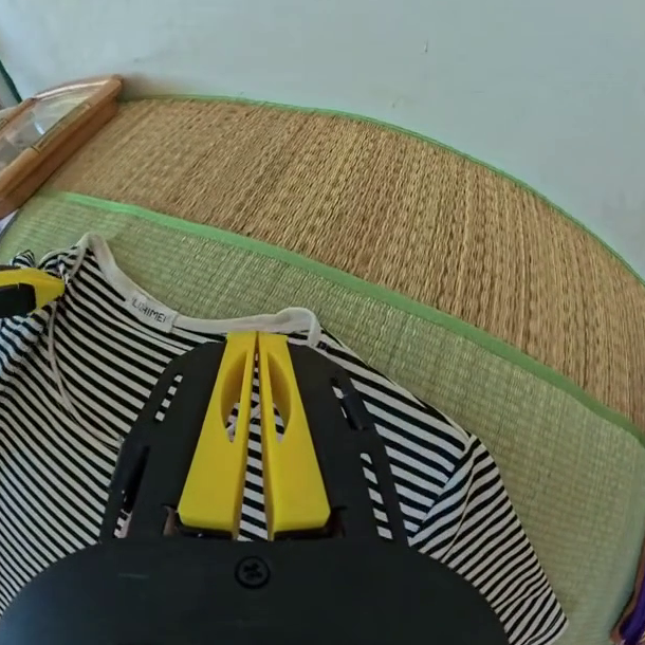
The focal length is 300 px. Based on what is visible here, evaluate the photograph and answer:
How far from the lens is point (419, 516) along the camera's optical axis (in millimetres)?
196

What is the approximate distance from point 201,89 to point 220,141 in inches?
7.61

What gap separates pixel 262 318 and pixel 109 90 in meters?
0.569

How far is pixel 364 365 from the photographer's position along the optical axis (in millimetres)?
239

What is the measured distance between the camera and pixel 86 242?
262mm

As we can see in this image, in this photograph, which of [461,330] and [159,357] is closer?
[159,357]

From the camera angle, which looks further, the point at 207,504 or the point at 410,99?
the point at 410,99

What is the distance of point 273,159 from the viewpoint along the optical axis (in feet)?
1.166

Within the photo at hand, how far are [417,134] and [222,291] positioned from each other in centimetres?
38.6

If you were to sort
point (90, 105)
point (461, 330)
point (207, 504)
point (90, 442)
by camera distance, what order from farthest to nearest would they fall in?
point (90, 105), point (461, 330), point (90, 442), point (207, 504)

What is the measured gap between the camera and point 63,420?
190mm

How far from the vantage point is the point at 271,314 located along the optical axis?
255 mm

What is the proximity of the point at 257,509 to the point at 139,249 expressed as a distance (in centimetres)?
28.5

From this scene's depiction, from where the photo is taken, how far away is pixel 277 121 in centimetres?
39.8

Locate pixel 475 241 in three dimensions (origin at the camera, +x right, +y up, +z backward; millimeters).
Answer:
(183, 94, -327)

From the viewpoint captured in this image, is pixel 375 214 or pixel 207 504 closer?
pixel 207 504

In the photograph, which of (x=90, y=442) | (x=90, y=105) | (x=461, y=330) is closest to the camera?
(x=90, y=442)

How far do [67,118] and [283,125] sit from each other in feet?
1.234

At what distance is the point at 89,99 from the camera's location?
0.333 metres

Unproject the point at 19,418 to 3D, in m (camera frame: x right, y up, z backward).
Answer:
(-0.297, -0.095, -0.180)

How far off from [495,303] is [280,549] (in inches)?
12.64

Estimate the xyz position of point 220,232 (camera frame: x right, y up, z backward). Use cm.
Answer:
(-10.5, 9.8, -29.5)

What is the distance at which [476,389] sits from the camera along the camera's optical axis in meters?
0.254
